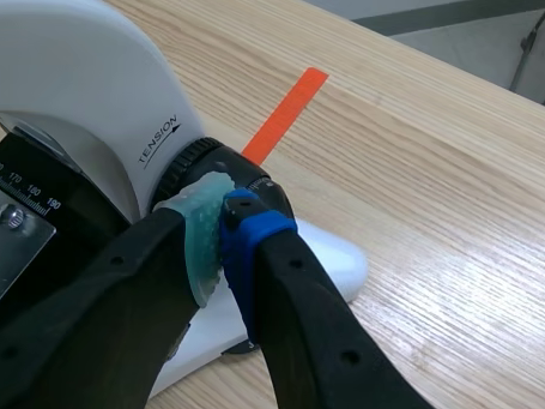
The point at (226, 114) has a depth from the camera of 402 millimetres.
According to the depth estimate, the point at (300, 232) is 301 millimetres from the camera.
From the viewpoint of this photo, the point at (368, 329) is 325 millimetres away.
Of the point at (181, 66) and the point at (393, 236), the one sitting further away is the point at (181, 66).
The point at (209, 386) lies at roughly 316 millimetres from the camera.
